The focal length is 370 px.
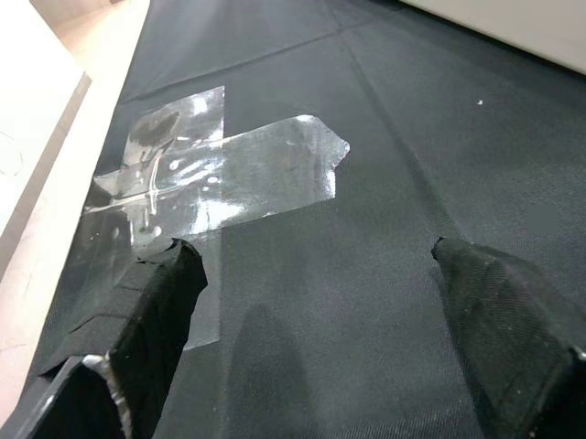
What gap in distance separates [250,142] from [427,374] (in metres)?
0.13

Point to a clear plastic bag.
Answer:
[219, 173]

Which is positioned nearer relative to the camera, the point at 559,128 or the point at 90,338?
the point at 90,338

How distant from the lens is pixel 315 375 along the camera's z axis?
11.4cm

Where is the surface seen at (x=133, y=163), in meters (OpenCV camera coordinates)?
(-0.089, -0.031, 0.205)

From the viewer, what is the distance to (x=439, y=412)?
0.10 m

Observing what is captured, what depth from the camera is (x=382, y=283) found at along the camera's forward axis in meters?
0.13

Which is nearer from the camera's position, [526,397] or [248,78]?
[526,397]

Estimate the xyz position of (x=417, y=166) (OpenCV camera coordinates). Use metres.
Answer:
(0.048, -0.022, 0.151)

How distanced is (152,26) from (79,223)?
0.21m

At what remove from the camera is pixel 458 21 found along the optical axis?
0.653ft

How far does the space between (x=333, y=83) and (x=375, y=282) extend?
0.12m

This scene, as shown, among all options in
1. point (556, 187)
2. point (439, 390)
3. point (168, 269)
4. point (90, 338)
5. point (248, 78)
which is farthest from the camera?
point (248, 78)

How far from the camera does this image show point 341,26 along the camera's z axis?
0.24 meters

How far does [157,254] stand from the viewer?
0.09m

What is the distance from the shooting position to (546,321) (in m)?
0.06

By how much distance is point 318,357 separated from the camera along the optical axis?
0.12 m

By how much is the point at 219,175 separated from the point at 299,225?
54mm
